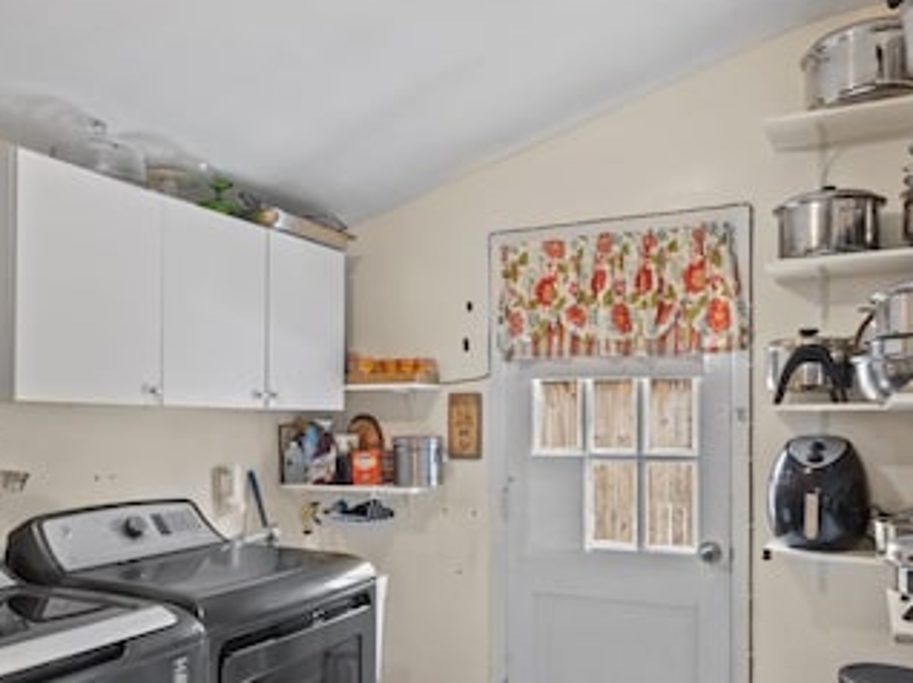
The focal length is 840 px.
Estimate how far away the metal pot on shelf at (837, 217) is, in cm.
251.4
